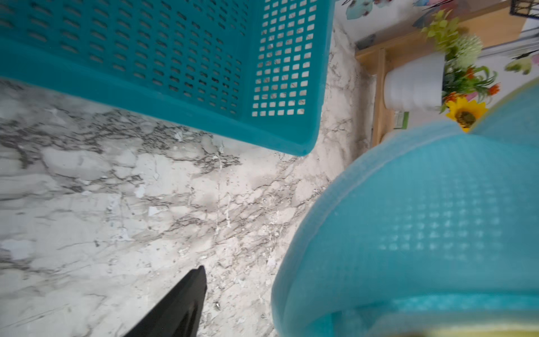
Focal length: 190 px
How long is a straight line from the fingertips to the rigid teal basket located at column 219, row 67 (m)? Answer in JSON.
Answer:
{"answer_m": 0.233}
